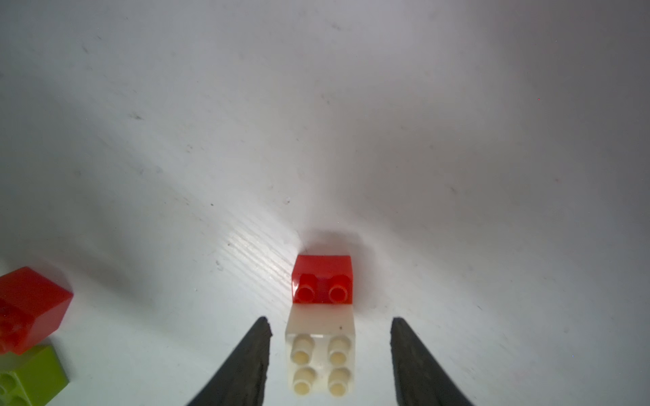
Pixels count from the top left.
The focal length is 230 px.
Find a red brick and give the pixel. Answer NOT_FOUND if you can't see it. <322, 278>
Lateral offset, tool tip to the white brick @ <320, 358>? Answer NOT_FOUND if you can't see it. 0.3 cm left
